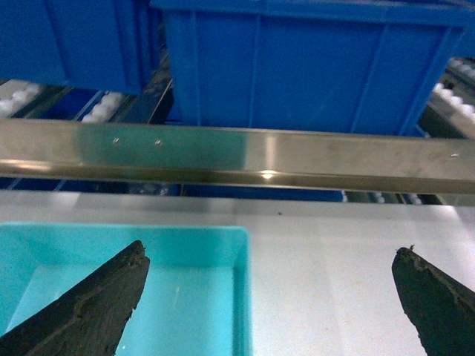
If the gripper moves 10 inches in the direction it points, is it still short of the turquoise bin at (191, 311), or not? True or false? False.
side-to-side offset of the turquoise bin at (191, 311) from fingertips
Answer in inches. 3.3 inches to the left.
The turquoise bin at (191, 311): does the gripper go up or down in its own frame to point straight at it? Down.
